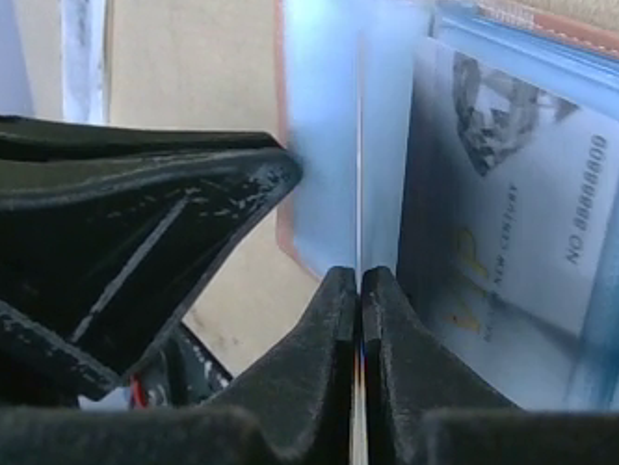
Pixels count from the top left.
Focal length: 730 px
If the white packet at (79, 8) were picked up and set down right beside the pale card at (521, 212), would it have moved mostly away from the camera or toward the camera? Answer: Toward the camera.
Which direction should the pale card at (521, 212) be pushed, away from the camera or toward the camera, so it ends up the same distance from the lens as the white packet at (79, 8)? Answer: Away from the camera.
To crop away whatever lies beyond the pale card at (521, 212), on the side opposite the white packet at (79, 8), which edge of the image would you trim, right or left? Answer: Right.
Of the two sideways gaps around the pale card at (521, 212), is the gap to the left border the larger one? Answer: Yes.
